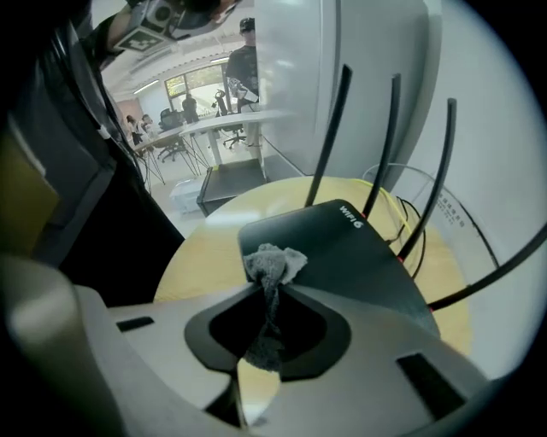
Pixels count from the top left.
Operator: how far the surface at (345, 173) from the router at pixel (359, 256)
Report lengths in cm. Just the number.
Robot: 38.9
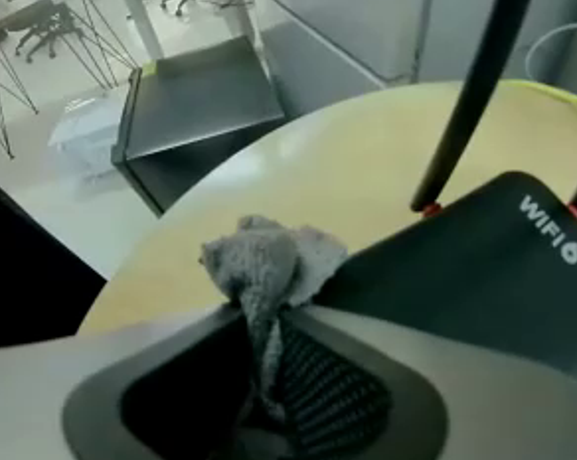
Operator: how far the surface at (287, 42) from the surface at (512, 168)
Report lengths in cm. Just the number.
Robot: 50.2
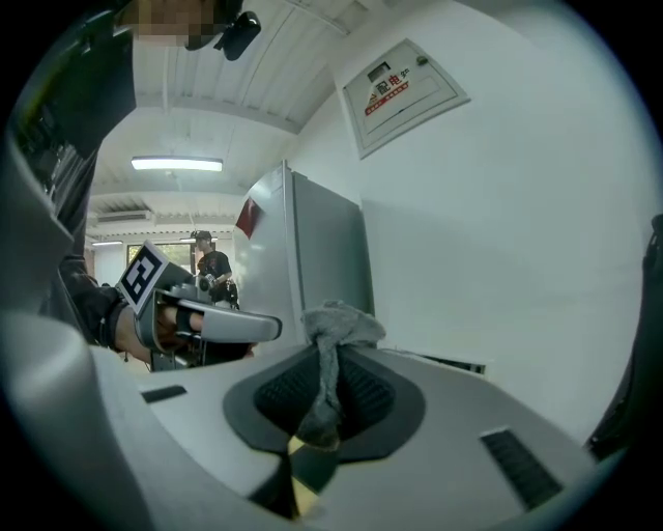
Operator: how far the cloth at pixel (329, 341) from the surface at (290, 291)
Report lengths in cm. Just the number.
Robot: 39.4
